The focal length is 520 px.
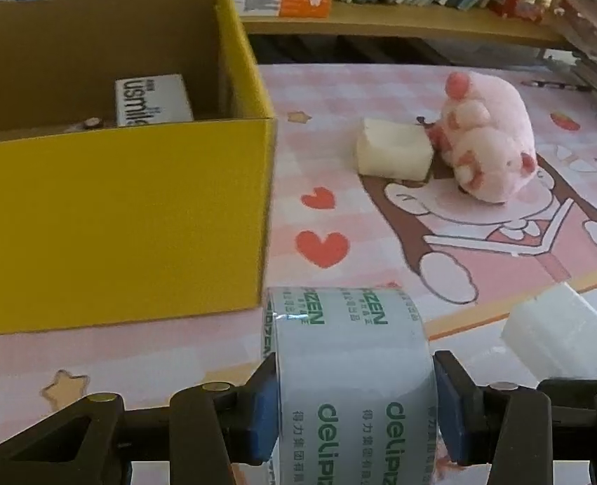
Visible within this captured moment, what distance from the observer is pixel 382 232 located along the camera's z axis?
0.348m

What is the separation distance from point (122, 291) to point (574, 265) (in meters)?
0.306

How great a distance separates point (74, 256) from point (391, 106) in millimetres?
344

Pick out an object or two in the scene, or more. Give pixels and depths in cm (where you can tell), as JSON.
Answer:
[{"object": "yellow cardboard box", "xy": [97, 230], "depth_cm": 22.2}, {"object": "white toothpaste carton", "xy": [153, 101], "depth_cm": 35.9}, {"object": "clear tape roll", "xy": [353, 385]}, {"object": "pink plush pig", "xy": [486, 146], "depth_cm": 35.6}, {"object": "cream block", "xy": [391, 150], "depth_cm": 38.1}]

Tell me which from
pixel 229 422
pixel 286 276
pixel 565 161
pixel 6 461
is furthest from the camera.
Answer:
pixel 565 161

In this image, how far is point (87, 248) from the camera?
227 mm

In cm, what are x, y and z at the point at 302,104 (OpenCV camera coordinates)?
(0.2, -12.5, 46.3)

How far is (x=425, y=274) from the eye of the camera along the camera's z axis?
12.75 inches

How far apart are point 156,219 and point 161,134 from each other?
43 millimetres

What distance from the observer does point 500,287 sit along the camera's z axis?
322 millimetres

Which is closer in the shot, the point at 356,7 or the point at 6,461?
the point at 6,461

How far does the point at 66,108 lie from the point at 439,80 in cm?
38.3

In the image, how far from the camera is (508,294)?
31.9 centimetres

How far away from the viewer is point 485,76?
0.375 m

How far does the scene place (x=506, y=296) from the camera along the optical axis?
1.041 ft

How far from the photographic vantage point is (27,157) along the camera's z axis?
187 mm

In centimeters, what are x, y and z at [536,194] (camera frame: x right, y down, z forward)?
(19.8, -4.0, 40.5)

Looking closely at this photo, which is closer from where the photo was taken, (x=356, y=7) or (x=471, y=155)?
(x=471, y=155)
